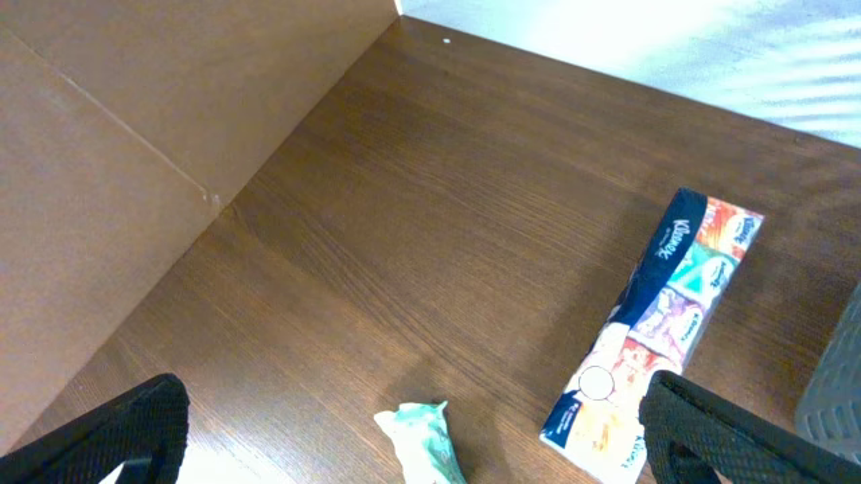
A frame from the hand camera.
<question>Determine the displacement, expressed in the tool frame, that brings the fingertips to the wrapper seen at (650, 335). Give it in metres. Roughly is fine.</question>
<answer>Right by 0.18 m, then down by 0.15 m, then forward by 0.22 m</answer>
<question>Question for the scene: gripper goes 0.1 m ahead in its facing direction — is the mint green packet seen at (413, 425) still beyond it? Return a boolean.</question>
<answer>True</answer>
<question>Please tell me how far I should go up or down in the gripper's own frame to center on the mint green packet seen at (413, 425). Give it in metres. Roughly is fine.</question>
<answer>Down by 0.24 m</answer>
